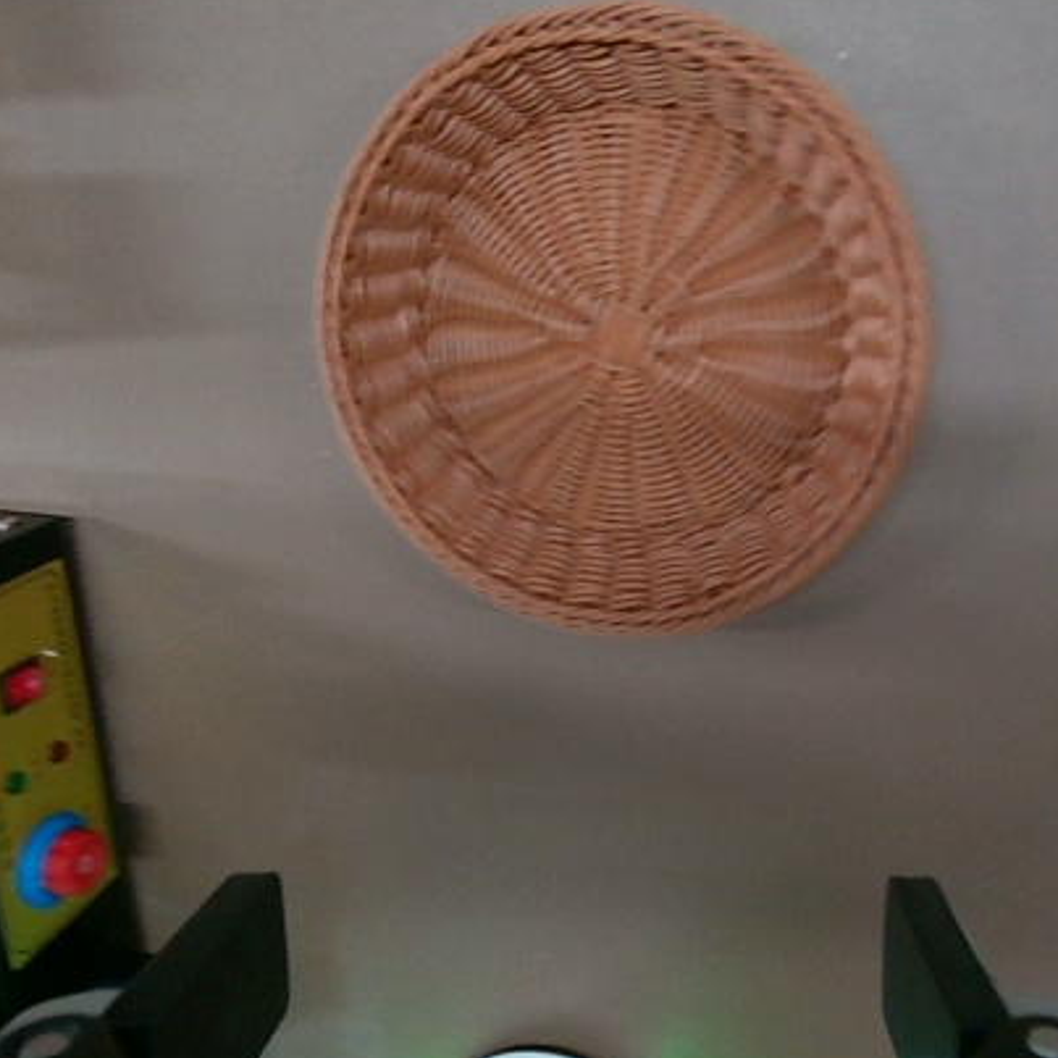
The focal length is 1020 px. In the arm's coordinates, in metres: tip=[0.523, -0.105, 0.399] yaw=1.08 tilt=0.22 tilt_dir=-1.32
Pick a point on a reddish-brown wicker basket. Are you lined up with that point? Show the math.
Reddish-brown wicker basket: at (628, 313)
Going straight down, the gripper lands at: (761, 436)
Error right in the image ≈ -0.068 m
Error up in the image ≈ 0.061 m
Image right, in the arm's axes = (cos(yaw), sin(yaw)) = (cos(1.08), sin(1.08)) = (0.471, 0.882)
Image up, in the arm's axes = (-sin(yaw), cos(yaw)) = (-0.882, 0.471)
Move = error right · image right + error up · image up = -0.068 · (0.471, 0.882) + 0.061 · (-0.882, 0.471) = (-0.086, -0.031) m
Goal = tip + move = (0.523, -0.105) + (-0.086, -0.031) = (0.437, -0.136) m
Distance to move = √((-0.086)² + (-0.031)²) = 0.091 m
Lined up (within 0.02 m)? 0.091 ≥ 0.02, so no
